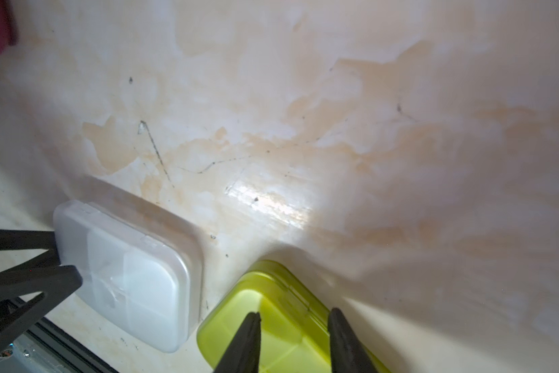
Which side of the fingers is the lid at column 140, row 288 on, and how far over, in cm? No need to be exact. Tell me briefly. It comes to 9 cm left.
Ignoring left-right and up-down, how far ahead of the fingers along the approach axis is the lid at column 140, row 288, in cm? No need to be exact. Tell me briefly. Approx. 3 cm.
